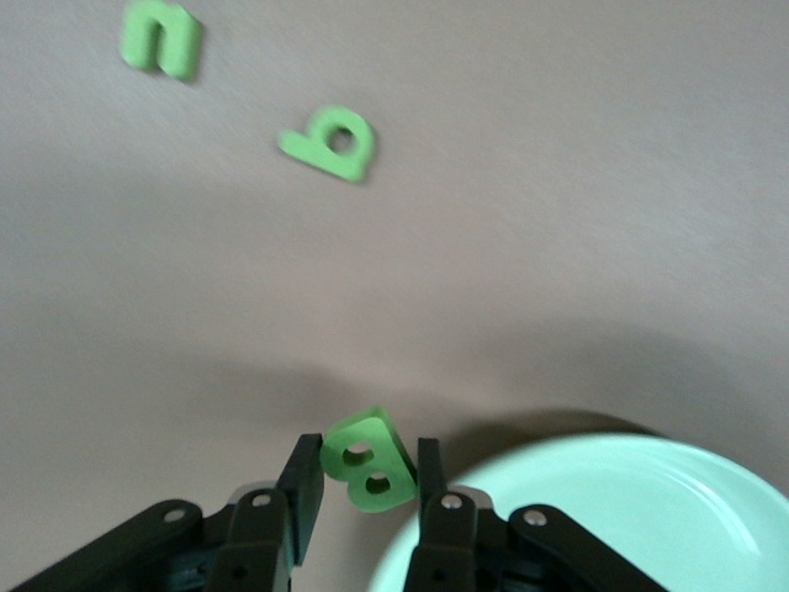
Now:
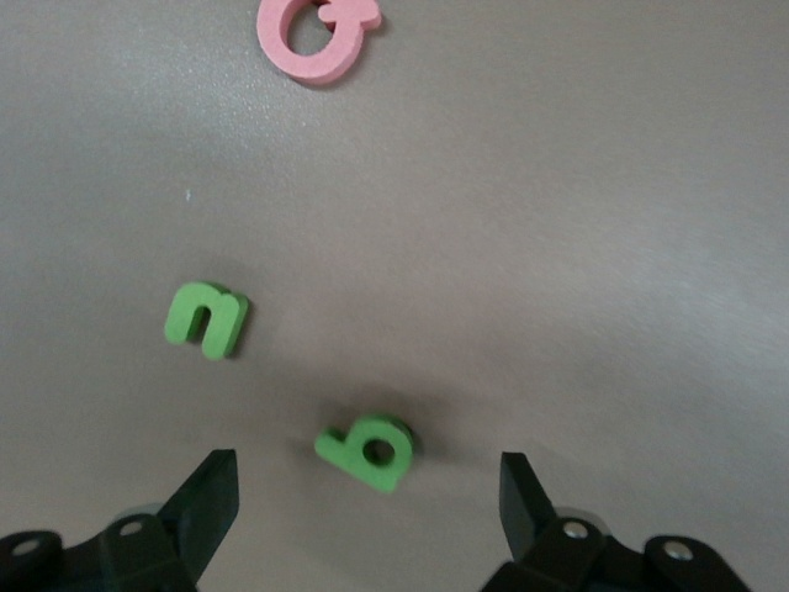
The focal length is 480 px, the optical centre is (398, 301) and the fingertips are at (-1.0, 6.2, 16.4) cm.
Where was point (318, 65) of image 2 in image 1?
out of view
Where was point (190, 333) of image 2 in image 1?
[147, 53]
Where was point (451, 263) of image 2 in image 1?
out of view
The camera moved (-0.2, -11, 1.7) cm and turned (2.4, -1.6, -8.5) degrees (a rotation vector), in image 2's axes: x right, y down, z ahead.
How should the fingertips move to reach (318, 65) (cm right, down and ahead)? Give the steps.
In image 1: out of view, so can't triangulate
Estimated depth ≈ 15.1 cm
Right of the camera = (x − centre x) × depth ÷ focal length = (318 − 398) × 15.1 ÷ 480 = -2.5 cm
Down from the camera = (y − centre y) × depth ÷ focal length = (65 − 301) × 15.1 ÷ 480 = -7.4 cm
Offset = (right, down, depth) − fingertips = (-2.5, -7.4, 15.1) − (-1.0, 6.2, 16.4) = (-1.5, -13.6, -1.3) cm
Between the fingers? no
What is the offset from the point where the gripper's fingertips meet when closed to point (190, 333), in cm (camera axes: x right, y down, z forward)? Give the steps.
In image 1: (147, 53)
Lens distortion: small
Corrected for the turn = (147, 53) rotated by (-2.4, 1.6, 8.5) degrees = (205, 49)
Shift in y = 49 − 333 = -284 px
Pixels from centre = 49 − 301 = -252 px
Depth = (focal length × move down − pixels from centre × move ahead) ÷ shift = (480 × (-11) − (-252) × 1.7) ÷ (-284) = (-5280 − (-428.4)) ÷ (-284) = -4851.6 ÷ (-284) = 17.1 cm
Right of the camera = (x − centre x) × depth ÷ focal length = (190 − 398) × 17.1 ÷ 480 = -7.4 cm
Down from the camera = (y − centre y) × depth ÷ focal length = (333 − 301) × 17.1 ÷ 480 = 1.1 cm
Offset = (right, down, depth) − fingertips = (-7.4, 1.1, 17.1) − (-1.0, 6.2, 16.4) = (-6.4, -5.1, 0.7) cm
Between the fingers? no
